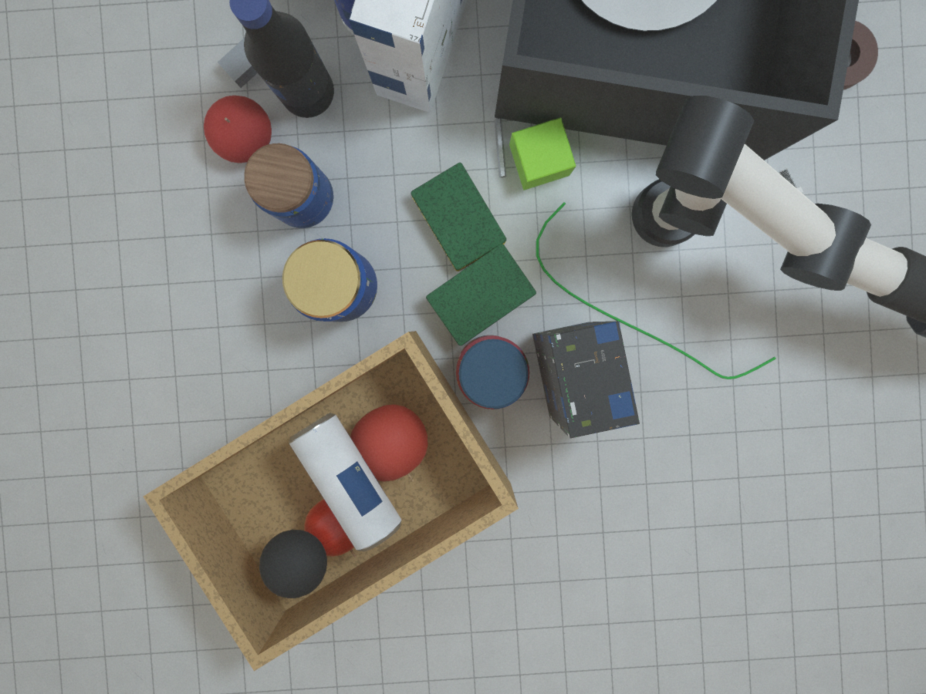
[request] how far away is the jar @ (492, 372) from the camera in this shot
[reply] 74.7 centimetres.
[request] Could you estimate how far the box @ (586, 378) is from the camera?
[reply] 68.6 centimetres.
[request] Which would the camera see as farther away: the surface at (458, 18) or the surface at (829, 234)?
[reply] The surface at (458, 18).
